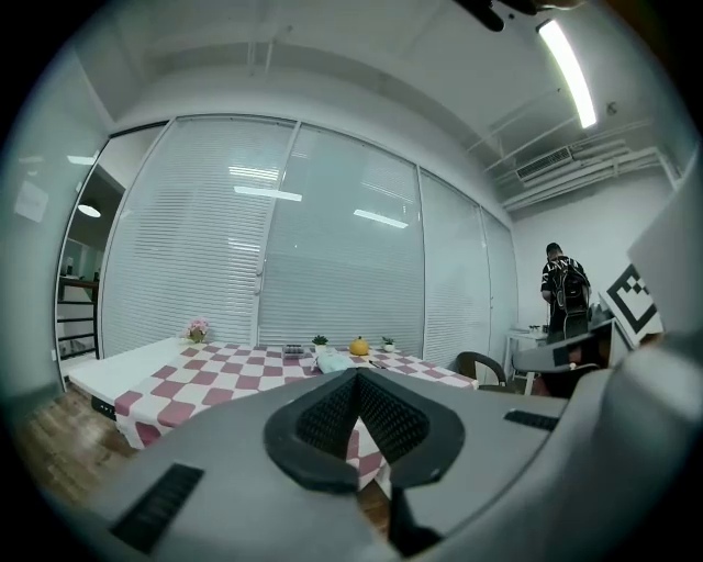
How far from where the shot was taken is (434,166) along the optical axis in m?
1.392

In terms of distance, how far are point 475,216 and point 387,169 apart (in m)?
1.219

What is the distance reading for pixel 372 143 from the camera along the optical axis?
1.122 meters

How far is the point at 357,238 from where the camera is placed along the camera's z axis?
1012mm

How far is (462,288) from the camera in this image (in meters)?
1.347

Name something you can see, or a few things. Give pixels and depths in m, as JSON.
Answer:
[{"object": "pouch", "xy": [328, 360], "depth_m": 0.502}]

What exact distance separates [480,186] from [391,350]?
2.489 metres

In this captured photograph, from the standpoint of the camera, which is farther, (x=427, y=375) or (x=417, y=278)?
(x=417, y=278)

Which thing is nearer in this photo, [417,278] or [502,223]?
[417,278]

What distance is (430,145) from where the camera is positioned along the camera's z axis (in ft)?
4.705

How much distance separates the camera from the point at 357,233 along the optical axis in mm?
1015

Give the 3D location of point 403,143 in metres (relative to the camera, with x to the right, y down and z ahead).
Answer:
(0.471, -1.347, 1.268)

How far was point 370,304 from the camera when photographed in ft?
3.288

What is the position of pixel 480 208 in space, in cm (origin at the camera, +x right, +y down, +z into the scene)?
(158.3, -95.6, 168.0)

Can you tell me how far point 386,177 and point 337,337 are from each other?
1214 mm

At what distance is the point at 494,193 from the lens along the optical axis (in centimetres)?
196.0

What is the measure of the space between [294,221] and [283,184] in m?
0.255

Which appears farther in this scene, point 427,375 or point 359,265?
point 359,265
